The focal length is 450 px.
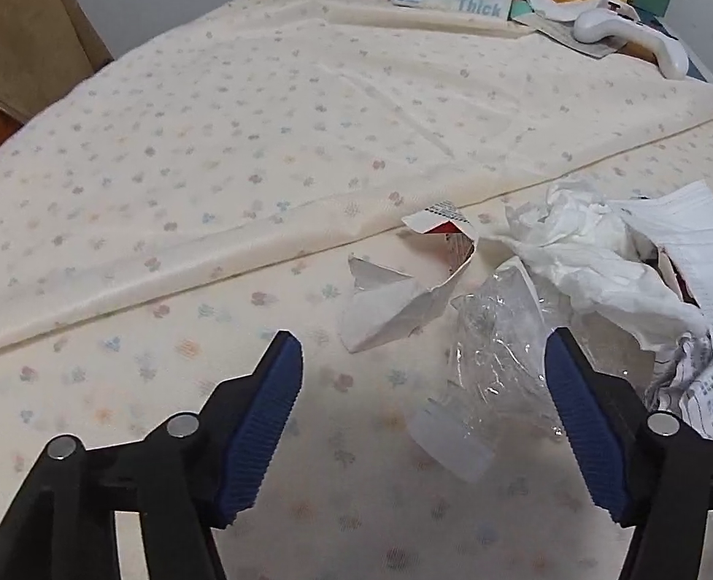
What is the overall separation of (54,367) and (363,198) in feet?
0.571

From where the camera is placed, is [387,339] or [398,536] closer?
[398,536]

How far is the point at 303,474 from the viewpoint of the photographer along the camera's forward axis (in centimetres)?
15.2

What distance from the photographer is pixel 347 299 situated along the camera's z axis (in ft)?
0.653

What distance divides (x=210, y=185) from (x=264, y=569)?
0.197 meters

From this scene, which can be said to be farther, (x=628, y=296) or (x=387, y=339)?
(x=387, y=339)

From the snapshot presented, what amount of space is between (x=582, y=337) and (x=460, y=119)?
0.661 feet

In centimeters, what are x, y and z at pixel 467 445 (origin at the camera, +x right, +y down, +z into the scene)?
(4.0, 6.0, 15.9)

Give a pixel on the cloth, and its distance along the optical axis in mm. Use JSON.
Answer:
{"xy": [202, 193], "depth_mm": 238}

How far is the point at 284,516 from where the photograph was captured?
0.142 metres

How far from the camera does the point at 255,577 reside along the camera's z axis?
12.8 cm

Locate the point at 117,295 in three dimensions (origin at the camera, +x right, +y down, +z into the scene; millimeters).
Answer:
(-109, 6, 184)

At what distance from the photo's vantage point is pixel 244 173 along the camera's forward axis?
250 millimetres

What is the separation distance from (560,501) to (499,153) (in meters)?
0.207

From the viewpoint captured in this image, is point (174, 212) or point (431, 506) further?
point (174, 212)

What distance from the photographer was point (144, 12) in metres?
1.089

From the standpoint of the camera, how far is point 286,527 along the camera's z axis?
140mm

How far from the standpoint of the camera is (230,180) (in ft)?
0.804
